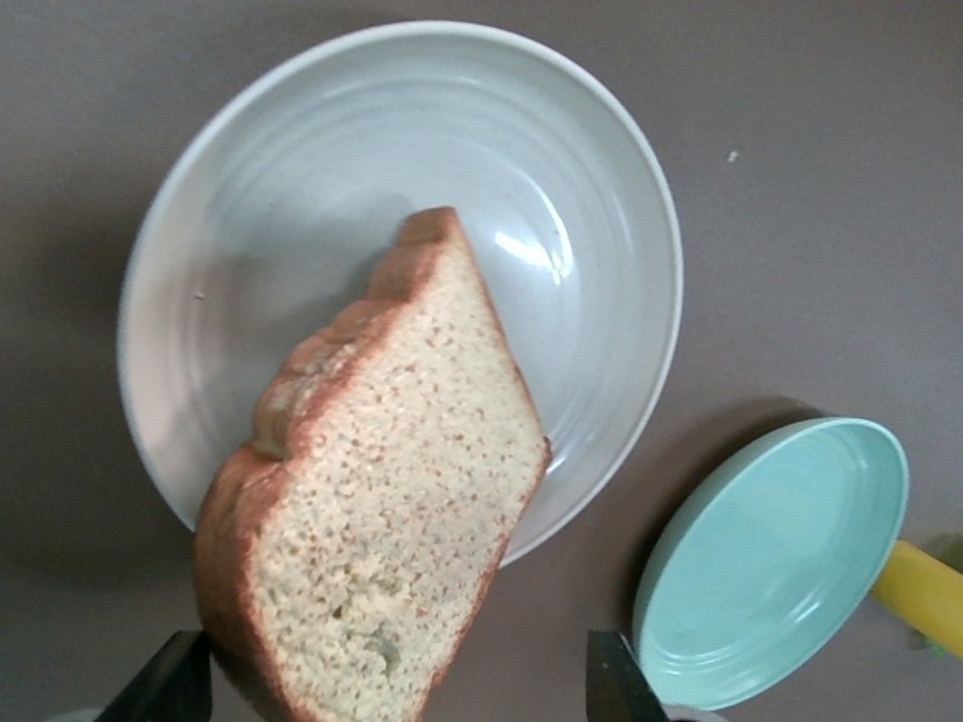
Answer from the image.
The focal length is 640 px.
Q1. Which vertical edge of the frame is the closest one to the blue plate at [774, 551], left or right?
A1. right

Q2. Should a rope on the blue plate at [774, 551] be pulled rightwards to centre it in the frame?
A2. no

